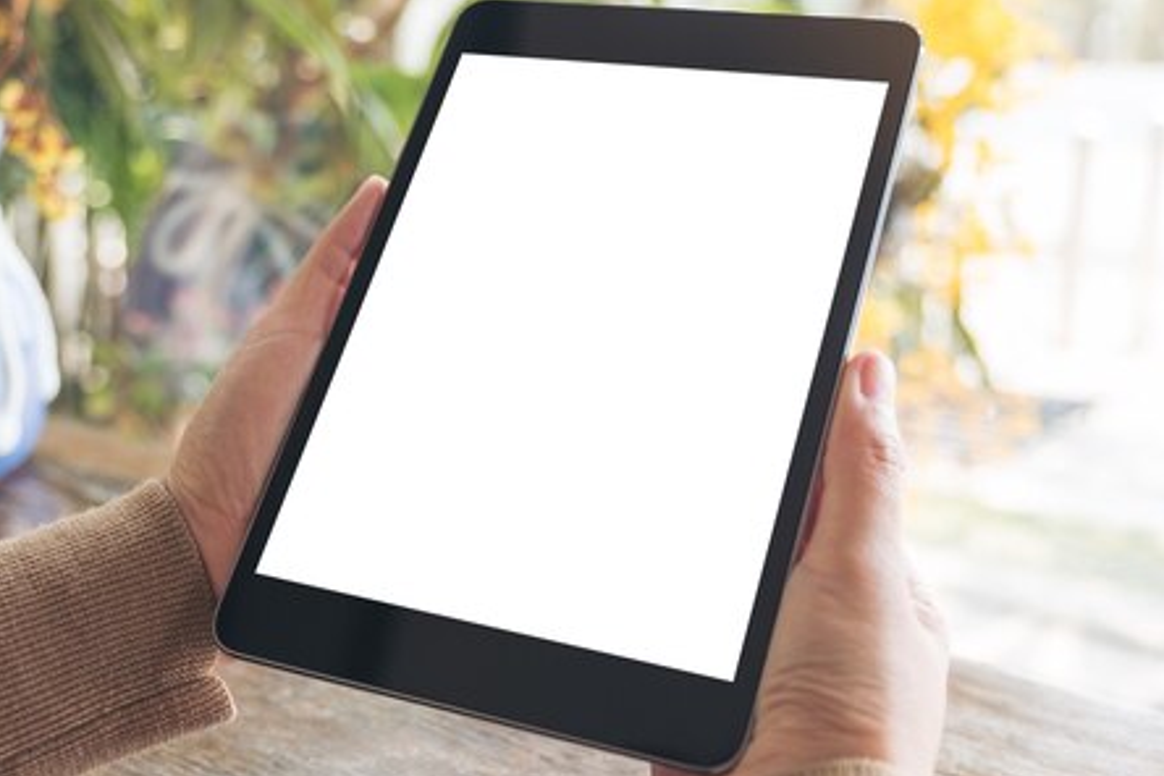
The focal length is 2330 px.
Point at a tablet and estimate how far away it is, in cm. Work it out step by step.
Position in the image: (583, 376)
Opposite edges: (431, 701), (756, 14)
Apparent size = √((756 - 431)² + (701 - 14)²) = 760 px
Real size ≈ 19.0 cm
Depth = focal length · real size / apparent size = 2330 · 19.0 / 760 = 58.2 cm
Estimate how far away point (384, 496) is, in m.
0.59
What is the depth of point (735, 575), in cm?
54.7
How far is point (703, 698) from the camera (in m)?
0.54
